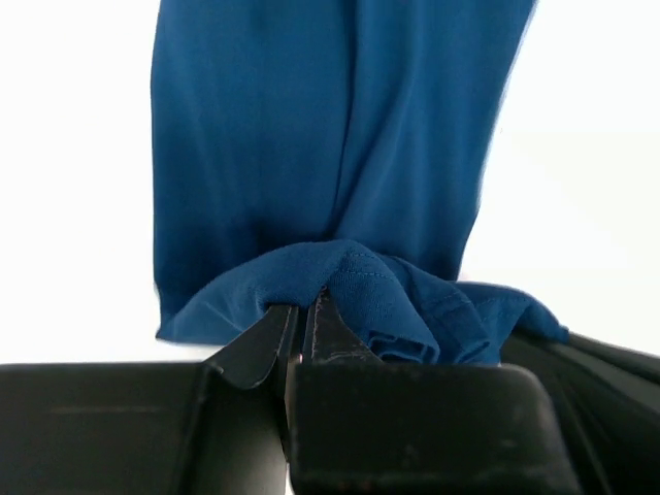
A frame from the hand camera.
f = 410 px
please estimate depth for pixel (350, 273)
(in millimetres) No need to be exact. Format: JSON
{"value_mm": 151}
Looking at this photo, would you say pixel (538, 92) is nearer to the camera than pixel (240, 87)? Format: JSON
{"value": false}
Quick one: depth of pixel (259, 422) in millimetres? No need to be exact. Format: JSON
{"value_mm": 61}
Quick sanity check: pixel (360, 341) more than 200 mm out from the camera? Format: JSON
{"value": false}
Give the depth of pixel (410, 324) relative to the camera. (in millimetres) No need to be exact. Format: JSON
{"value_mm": 149}
Determine the distance from pixel (259, 422) to pixel (240, 87). (in millimetres) No need to be exact. Format: JSON
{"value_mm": 175}
